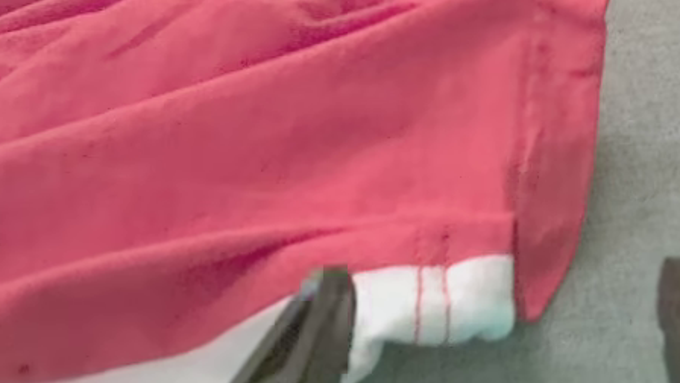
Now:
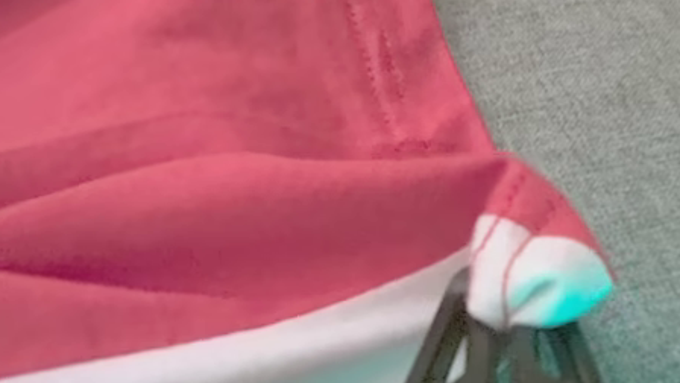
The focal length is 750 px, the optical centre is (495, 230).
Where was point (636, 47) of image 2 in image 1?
out of view
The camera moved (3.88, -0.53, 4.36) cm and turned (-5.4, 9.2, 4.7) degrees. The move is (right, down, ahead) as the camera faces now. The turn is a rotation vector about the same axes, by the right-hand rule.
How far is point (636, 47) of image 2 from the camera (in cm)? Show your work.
In image 1: out of view, so can't triangulate
Depth ≈ 15.5 cm
